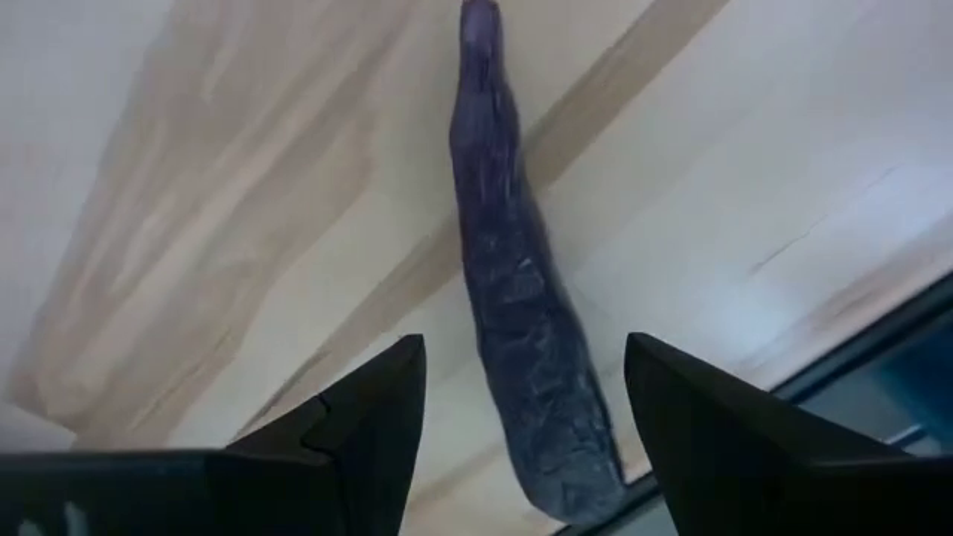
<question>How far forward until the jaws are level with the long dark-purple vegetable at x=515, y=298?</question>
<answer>About 0.025 m, forward only.</answer>
